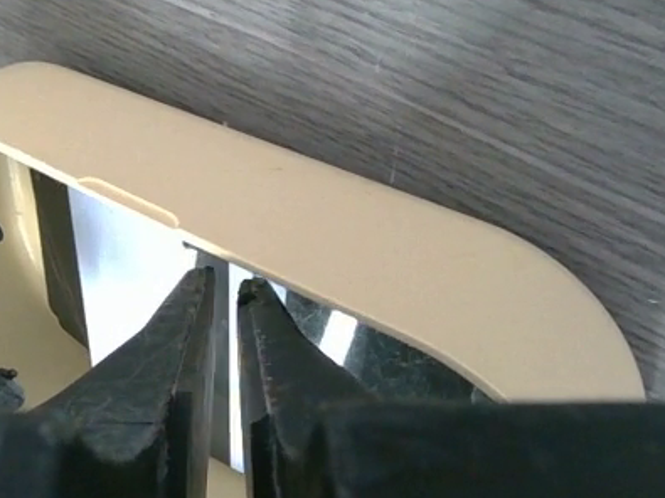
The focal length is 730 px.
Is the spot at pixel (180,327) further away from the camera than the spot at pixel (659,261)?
No.
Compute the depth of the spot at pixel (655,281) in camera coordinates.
13.4 centimetres.
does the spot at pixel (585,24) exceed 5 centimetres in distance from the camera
Yes.
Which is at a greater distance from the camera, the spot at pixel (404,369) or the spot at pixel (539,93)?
The spot at pixel (404,369).
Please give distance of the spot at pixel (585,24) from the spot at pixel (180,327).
7.9 centimetres.
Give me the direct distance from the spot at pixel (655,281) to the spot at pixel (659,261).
0.4 centimetres.
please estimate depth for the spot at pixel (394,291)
11.7 centimetres.
